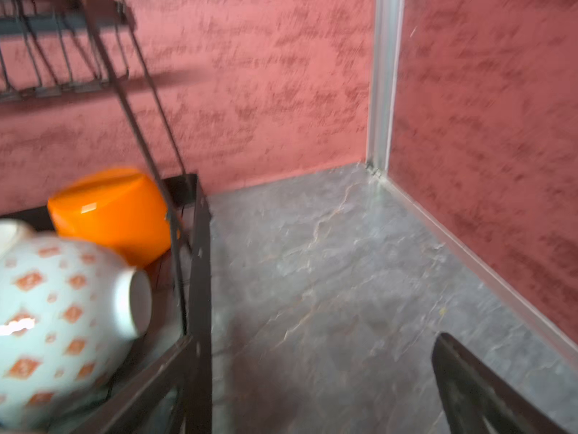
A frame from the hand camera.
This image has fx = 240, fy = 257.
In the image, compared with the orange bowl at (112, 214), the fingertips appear lower.
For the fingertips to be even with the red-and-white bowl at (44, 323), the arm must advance 4cm.
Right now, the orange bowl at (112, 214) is 25cm from the gripper tips.
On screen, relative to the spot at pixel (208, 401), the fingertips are higher.
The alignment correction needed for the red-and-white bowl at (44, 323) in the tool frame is 15cm to the left and 3cm down.
